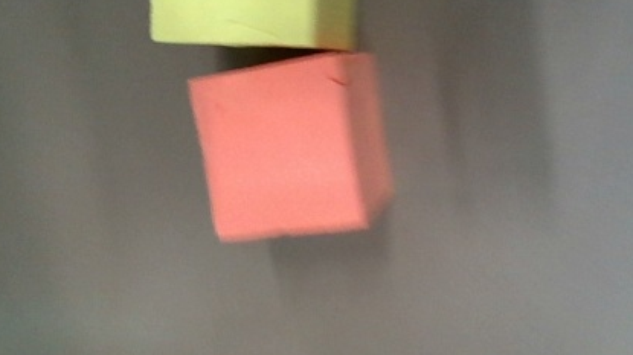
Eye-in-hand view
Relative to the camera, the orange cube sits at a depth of 213 millimetres.
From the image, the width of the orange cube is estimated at 76 millimetres.
